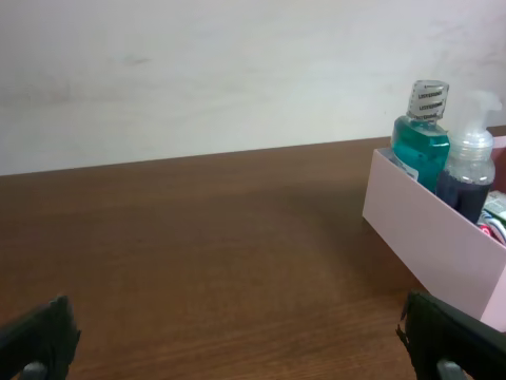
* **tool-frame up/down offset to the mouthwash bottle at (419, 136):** Down: 3 cm.
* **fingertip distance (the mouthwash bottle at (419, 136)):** 30 cm.
